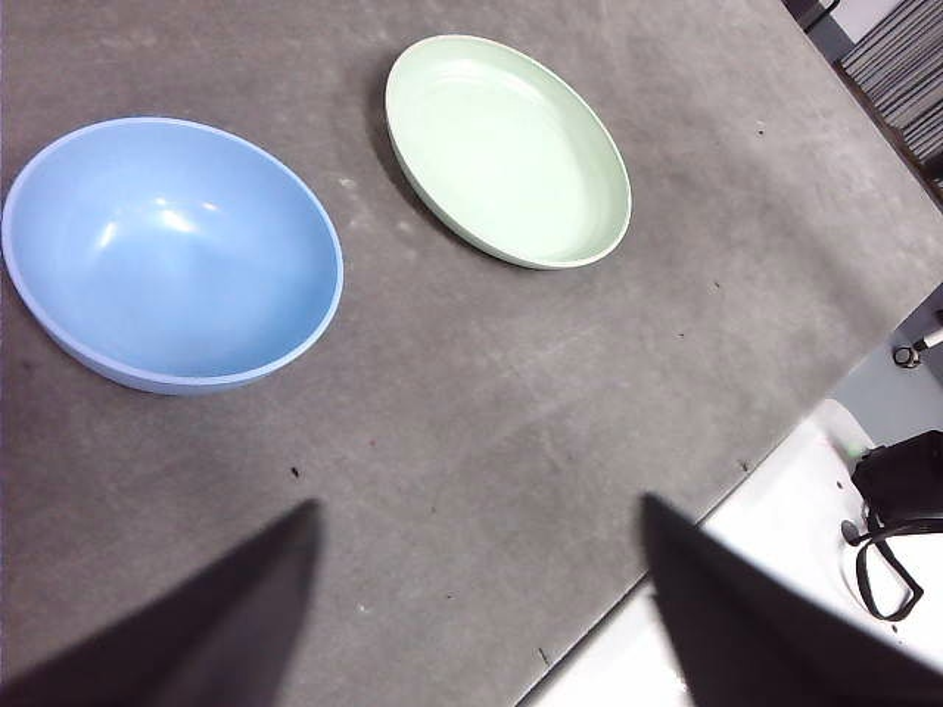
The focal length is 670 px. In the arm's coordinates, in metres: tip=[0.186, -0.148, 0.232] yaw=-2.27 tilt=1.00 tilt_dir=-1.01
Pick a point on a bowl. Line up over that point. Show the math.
Bowl: at (173, 254)
Where the gripper would land: (275, 674)
Gap right in the picture: about -0.083 m
Gap up in the picture: about 0.181 m
Picture right, in the arm's axes = (cos(yaw), sin(yaw)) = (cos(-2.27), sin(-2.27)) = (-0.644, -0.765)
Picture up, in the arm's axes = (-sin(yaw), cos(yaw)) = (0.765, -0.644)
Move = gap right * picture right + gap up * picture up = -0.083 * (-0.644, -0.765) + 0.181 * (0.765, -0.644) = (0.192, -0.053) m
Goal = tip + move = (0.186, -0.148) + (0.192, -0.053) = (0.378, -0.201) m
Length of the move = sqrt(0.192^2 + (-0.053)^2) = 0.199 m
Lined up already (within 0.02 m)? 0.199 >= 0.02, so no
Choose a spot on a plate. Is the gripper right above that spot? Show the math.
Plate: at (506, 148)
Where the gripper would land: (275, 674)
Gap right in the picture: about 0.109 m
Gap up in the picture: about 0.360 m
Picture right, in the arm's axes = (cos(yaw), sin(yaw)) = (cos(-2.27), sin(-2.27)) = (-0.644, -0.765)
Picture up, in the arm's axes = (-sin(yaw), cos(yaw)) = (0.765, -0.644)
Move = gap right * picture right + gap up * picture up = 0.109 * (-0.644, -0.765) + 0.360 * (0.765, -0.644) = (0.205, -0.315) m
Goal = tip + move = (0.186, -0.148) + (0.205, -0.315) = (0.391, -0.463) m
Length of the move = sqrt(0.205^2 + (-0.315)^2) = 0.376 m
Lined up (within 0.02 m)? 0.376 >= 0.02, so no
